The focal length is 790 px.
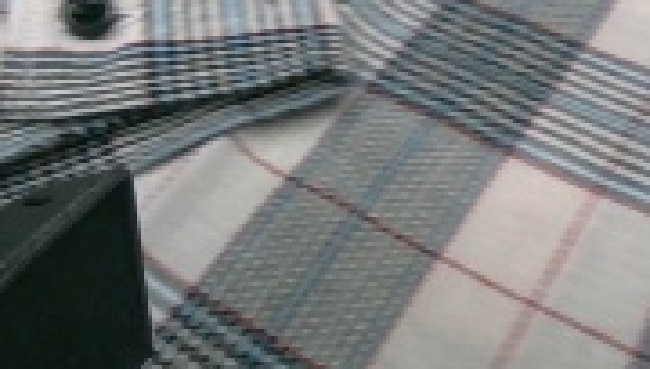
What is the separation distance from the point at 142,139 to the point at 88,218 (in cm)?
8.6

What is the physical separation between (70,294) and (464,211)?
8.6 cm

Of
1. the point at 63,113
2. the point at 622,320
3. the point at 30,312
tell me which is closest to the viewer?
the point at 30,312

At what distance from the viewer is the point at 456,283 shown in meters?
0.139

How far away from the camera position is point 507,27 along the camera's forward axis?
0.577 ft

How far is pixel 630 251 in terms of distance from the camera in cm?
13.8

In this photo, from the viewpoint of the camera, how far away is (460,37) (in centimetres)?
17.5

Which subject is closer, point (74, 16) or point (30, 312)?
point (30, 312)

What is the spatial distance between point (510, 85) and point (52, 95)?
93 mm

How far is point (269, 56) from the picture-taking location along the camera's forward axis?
0.164 m

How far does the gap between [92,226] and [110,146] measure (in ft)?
0.284

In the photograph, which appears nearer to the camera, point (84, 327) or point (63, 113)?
point (84, 327)

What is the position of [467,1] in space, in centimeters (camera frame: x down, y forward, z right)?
(-4.3, 18.2, 3.4)

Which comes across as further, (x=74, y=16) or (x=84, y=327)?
(x=74, y=16)

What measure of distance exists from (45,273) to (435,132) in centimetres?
9.9

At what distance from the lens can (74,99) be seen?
16.2 cm

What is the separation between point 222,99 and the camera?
0.165 metres

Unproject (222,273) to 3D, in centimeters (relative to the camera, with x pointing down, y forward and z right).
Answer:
(1.6, 14.7, -1.8)

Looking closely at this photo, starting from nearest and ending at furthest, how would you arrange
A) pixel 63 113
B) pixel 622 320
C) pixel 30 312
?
pixel 30 312
pixel 622 320
pixel 63 113

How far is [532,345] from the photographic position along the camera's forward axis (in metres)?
0.131

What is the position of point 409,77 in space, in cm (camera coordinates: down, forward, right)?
(-2.3, 17.0, 1.9)

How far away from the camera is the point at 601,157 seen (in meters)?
0.151

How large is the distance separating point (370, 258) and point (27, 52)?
0.266 ft
